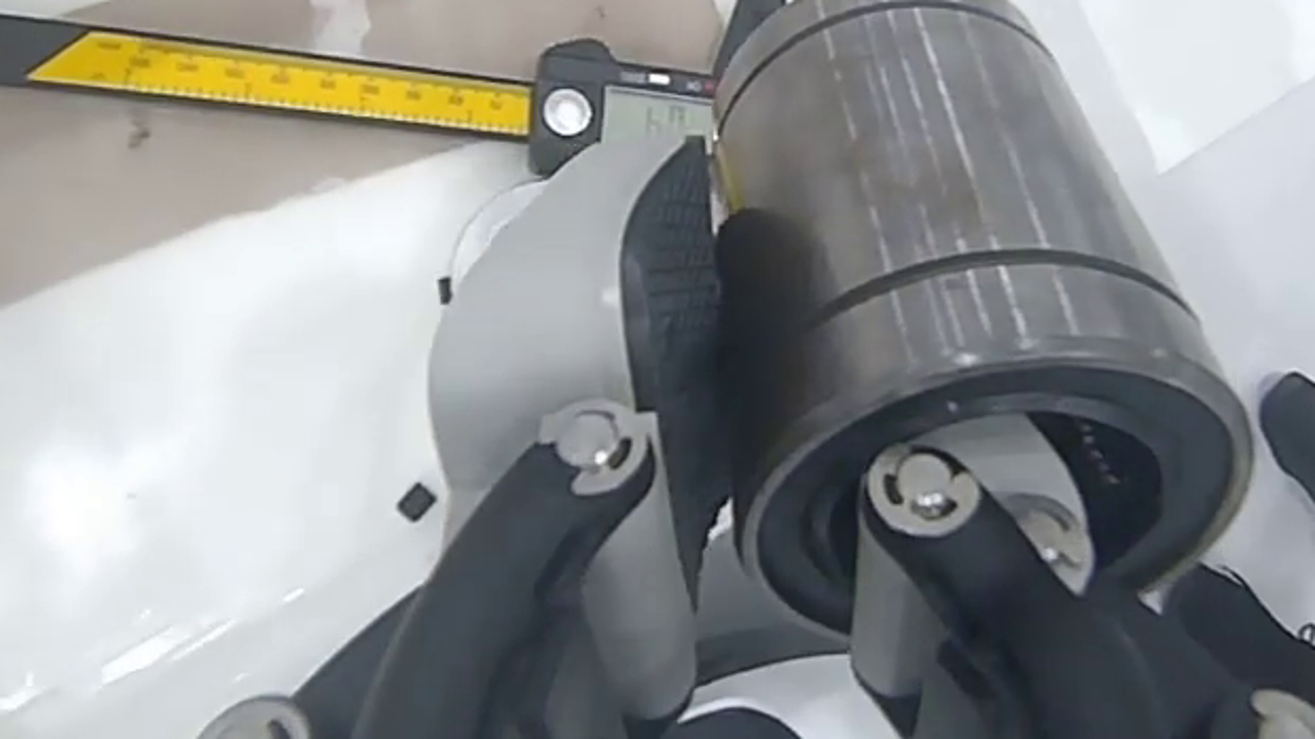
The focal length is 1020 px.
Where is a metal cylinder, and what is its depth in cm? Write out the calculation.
Location: (934, 244)
Endpoints: (725, 319), (1162, 258)
Apparent size = sqrt((1162 - 725)^2 + (319 - 258)^2) = 441 px
True size: about 4.8 cm
Depth = focal length * true size / apparent size = 1020 * 4.8 / 441 = 11.1 cm
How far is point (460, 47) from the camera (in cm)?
26.2
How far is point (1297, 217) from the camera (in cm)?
135.0
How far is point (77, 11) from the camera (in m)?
0.232
